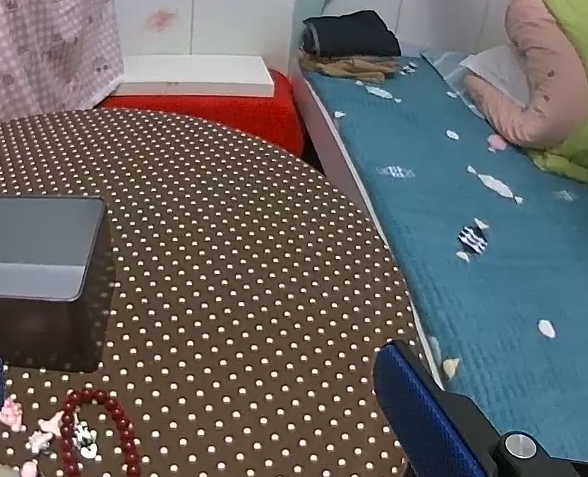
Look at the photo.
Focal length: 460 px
Measured from the camera, the farther of the surface at (547, 16) and the surface at (52, 191) is the surface at (547, 16).
Going straight from the surface at (547, 16) to the surface at (61, 260) covers 153 centimetres.
For the surface at (428, 468) versus the surface at (79, 93), the deeper object is the surface at (79, 93).
The depth of the surface at (61, 260) is 32 centimetres.
Of the surface at (481, 160) and the surface at (54, 63), the one nearer the lens is the surface at (54, 63).
